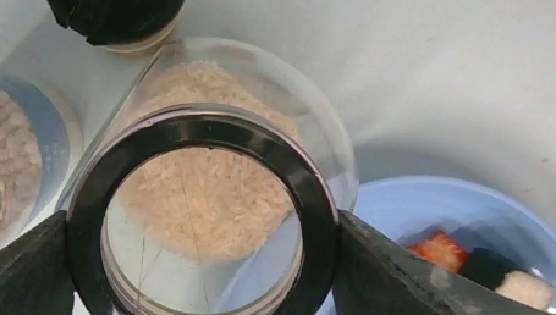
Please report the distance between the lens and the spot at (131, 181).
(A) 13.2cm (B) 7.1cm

A

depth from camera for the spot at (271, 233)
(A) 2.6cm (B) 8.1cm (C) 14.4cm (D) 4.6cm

C

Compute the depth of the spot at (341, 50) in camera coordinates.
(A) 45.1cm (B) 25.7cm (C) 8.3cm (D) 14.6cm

B

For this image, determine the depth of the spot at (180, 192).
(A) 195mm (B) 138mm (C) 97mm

B

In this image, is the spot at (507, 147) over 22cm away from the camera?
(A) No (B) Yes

B

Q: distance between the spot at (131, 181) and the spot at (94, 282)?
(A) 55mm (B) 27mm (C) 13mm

B

